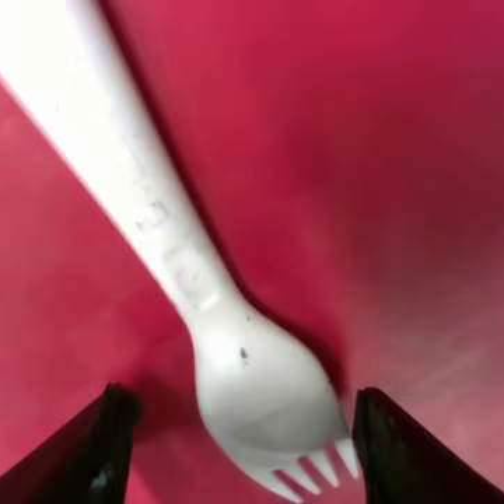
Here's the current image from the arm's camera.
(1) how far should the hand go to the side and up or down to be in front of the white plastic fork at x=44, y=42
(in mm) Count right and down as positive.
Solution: (-29, -71)
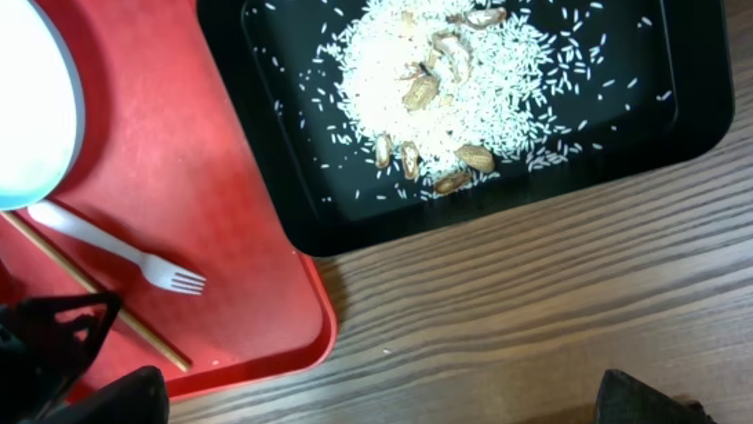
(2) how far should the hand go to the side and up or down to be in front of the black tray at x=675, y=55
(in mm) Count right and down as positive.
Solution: (173, -53)
